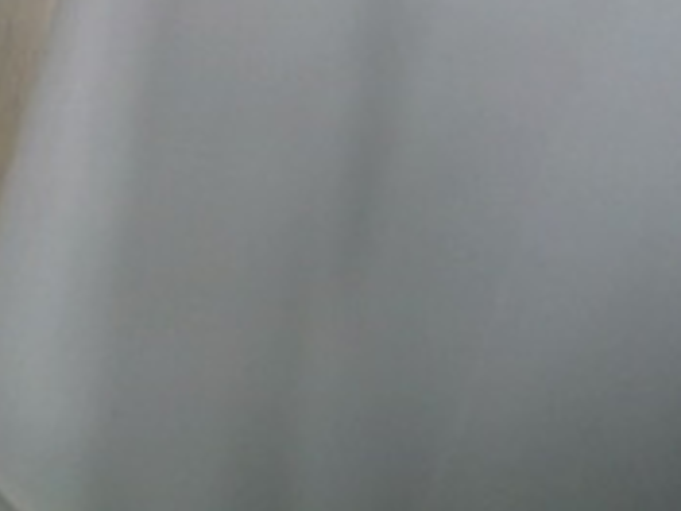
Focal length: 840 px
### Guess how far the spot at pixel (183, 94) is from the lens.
It's 5.3 cm away.

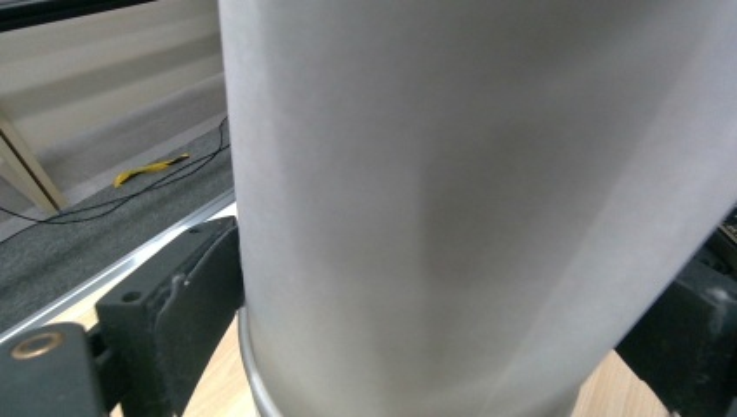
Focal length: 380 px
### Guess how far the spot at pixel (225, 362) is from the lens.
It's 35.8 cm away.

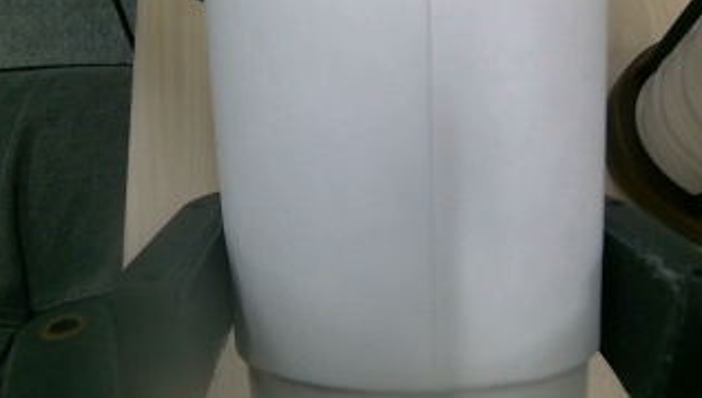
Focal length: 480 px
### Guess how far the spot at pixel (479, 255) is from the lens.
It's 6.6 cm away.

